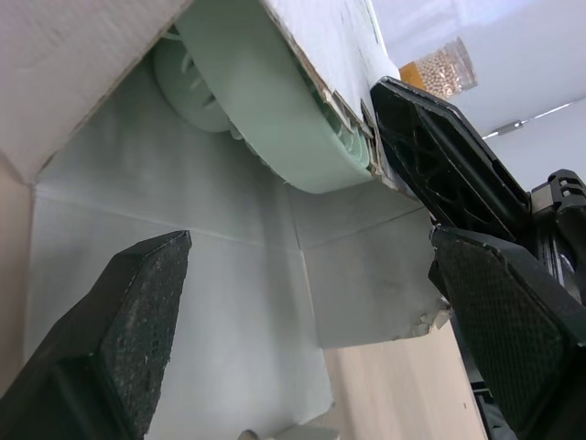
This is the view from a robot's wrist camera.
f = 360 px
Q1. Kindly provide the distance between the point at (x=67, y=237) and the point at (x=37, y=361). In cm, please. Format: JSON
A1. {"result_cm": 4.8}

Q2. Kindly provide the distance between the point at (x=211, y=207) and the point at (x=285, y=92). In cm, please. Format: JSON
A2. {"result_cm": 7.0}

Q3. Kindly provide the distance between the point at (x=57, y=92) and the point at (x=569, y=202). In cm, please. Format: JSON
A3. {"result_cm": 15.3}

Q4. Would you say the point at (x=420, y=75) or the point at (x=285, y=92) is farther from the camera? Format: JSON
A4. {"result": "point at (x=420, y=75)"}

